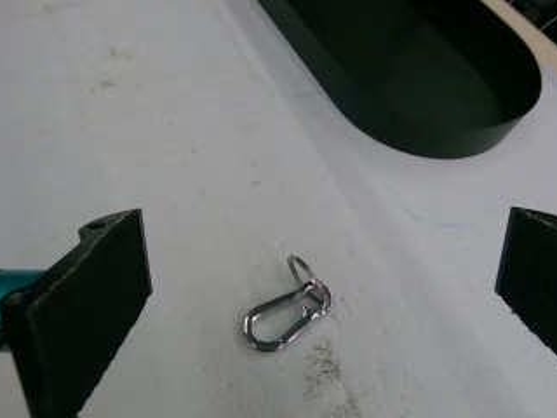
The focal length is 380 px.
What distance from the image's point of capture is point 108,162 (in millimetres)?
226

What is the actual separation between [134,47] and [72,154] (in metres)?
0.101

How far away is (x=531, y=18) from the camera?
1308 millimetres

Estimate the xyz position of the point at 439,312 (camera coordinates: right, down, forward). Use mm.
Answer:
(85, 55, 199)

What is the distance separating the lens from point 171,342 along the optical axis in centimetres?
17.9

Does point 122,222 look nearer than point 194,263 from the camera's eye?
Yes

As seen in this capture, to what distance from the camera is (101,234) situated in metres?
0.073

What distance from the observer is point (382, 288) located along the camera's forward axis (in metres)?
0.203

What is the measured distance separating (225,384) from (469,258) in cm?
15.0

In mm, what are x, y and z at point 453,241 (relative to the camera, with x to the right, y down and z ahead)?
(103, 19, 222)

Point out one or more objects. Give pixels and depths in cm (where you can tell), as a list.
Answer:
- tray [399,112]
- carabiner [288,307]: 19.3 cm

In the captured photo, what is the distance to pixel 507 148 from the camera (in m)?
0.265

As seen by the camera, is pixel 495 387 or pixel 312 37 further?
pixel 312 37

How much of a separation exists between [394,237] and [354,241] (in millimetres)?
24

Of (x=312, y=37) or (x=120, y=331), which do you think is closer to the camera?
(x=120, y=331)

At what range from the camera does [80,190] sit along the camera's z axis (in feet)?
0.706

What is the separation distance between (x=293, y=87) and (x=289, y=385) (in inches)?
7.71

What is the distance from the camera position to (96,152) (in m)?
0.229
